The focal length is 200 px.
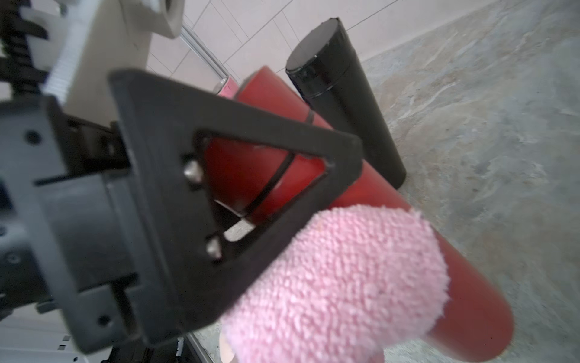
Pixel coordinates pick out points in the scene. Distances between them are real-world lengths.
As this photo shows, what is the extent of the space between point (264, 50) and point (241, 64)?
0.381 feet

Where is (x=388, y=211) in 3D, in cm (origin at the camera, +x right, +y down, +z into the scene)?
(3.5, 0.6, 6.7)

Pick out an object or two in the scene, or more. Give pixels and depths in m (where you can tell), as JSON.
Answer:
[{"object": "pink cloth", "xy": [345, 282], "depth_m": 0.053}, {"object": "red thermos", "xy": [464, 282]}, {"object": "black thermos", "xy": [345, 109], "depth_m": 0.217}]

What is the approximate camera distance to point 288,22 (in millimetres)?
533

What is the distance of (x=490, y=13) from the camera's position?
0.359 meters

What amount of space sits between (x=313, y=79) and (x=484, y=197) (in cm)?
24.0

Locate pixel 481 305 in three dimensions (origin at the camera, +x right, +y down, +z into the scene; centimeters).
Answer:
(12.8, 6.6, 12.9)

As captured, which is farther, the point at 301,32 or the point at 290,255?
the point at 301,32

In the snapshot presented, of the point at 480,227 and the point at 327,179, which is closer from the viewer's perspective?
the point at 327,179

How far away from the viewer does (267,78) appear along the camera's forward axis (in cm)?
8.5

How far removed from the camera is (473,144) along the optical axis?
27.5cm

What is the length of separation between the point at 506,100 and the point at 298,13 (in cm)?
45.7

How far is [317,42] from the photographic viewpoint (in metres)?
0.196

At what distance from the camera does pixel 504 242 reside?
0.212m

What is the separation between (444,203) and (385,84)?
29.5 cm

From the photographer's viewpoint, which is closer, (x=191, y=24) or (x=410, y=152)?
(x=410, y=152)

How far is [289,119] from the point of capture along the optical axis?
6.8 cm

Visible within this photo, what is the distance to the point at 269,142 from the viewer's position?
6.4 cm
